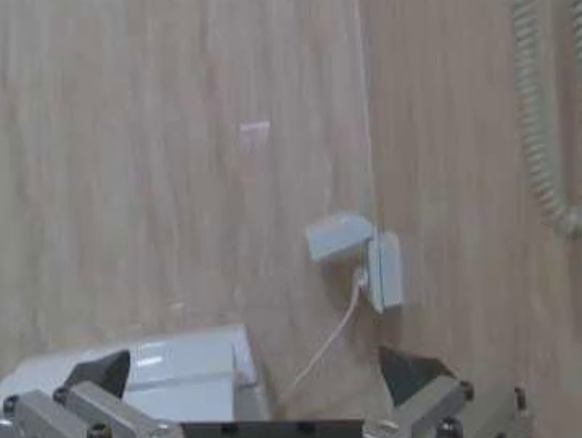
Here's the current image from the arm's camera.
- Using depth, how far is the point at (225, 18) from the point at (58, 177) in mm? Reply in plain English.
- The distance from the point at (225, 18) to the point at (58, 177) is 409 millimetres.
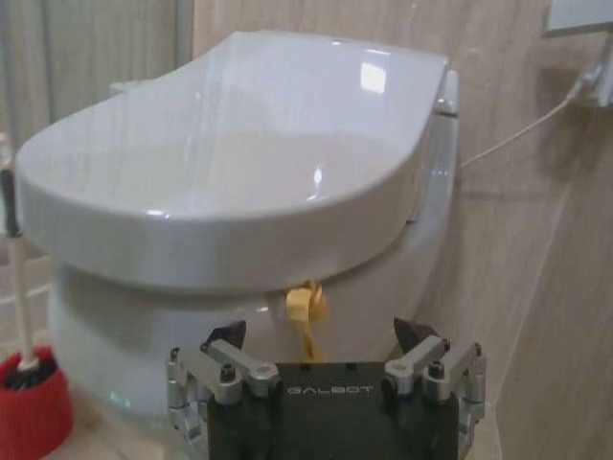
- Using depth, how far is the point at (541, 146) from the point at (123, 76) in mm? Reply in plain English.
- The distance from the point at (541, 146) to the point at (123, 76) is 1023 millimetres.
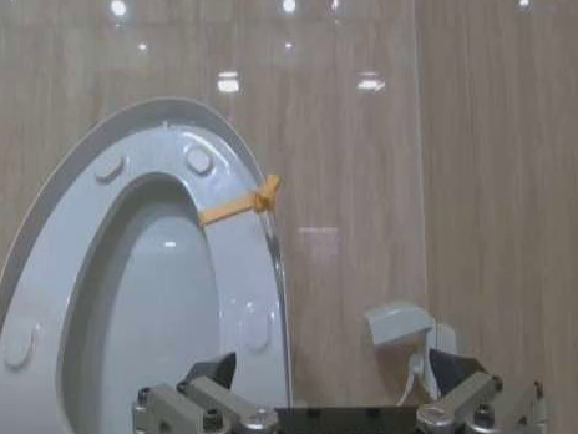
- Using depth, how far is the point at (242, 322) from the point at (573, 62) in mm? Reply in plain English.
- The distance from the point at (242, 322) to the point at (573, 62) is 432 millimetres.
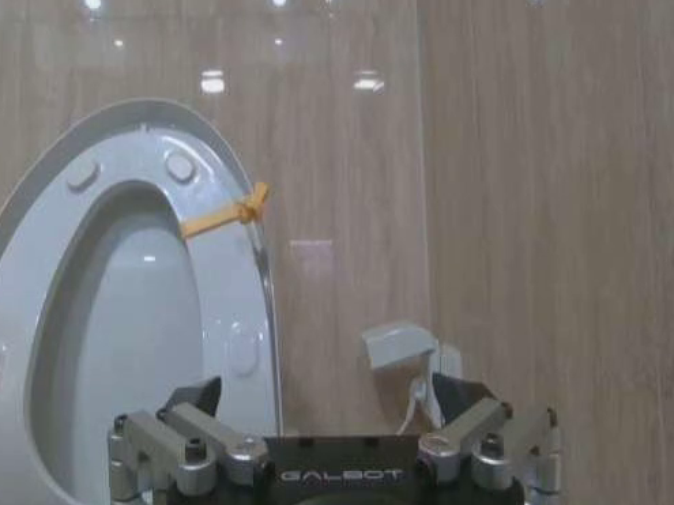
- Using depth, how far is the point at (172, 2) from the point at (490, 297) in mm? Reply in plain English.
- The distance from the point at (172, 2) to the point at (490, 297) is 732 millimetres.
